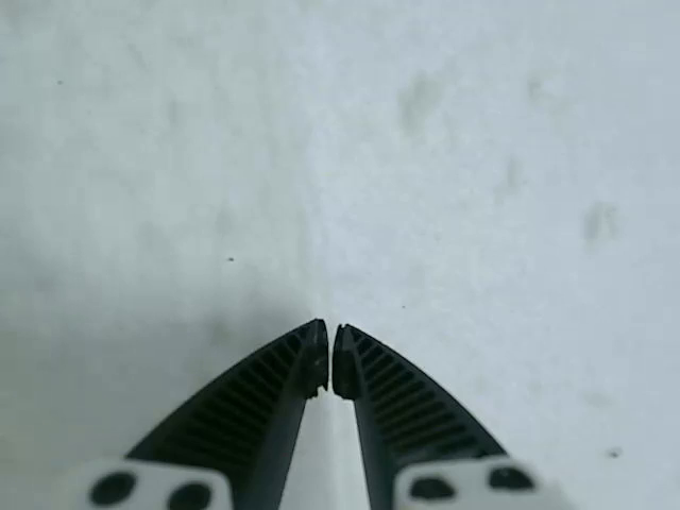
(1) camera to the spot at pixel (660, 391) longer than camera to the spot at pixel (164, 20)?
(A) Yes (B) No
Solution: (A) Yes
(2) How far does the spot at pixel (46, 269) sit from the spot at pixel (533, 444)?
(A) 15.2 centimetres (B) 10.8 centimetres
Solution: (A) 15.2 centimetres
(3) Distance from the spot at pixel (257, 454) to the spot at pixel (317, 120)?
(A) 17.8 centimetres (B) 33.1 centimetres (C) 9.6 centimetres (D) 5.1 centimetres
Solution: (C) 9.6 centimetres
(4) So how far is the spot at pixel (164, 20) from the spot at pixel (660, 391)?
(A) 20.2 centimetres (B) 9.7 centimetres
Solution: (A) 20.2 centimetres
(5) Could you check if the spot at pixel (147, 118) is closer to the camera than 5 centimetres?
(A) No (B) Yes
Solution: (A) No
